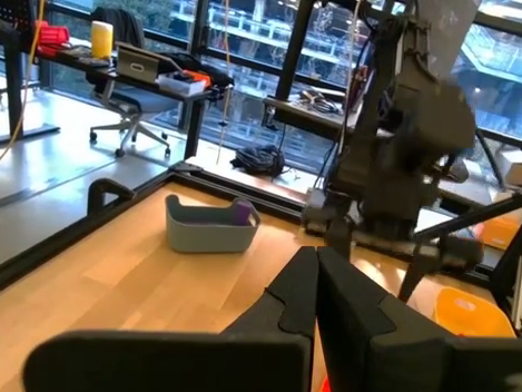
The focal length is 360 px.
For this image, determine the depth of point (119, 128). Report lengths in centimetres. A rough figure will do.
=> 317 cm.
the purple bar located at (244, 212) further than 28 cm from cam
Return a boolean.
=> True
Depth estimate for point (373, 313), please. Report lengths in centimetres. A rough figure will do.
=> 6 cm.
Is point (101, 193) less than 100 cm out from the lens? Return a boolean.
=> True
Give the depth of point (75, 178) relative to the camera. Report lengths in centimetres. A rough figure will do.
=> 248 cm.
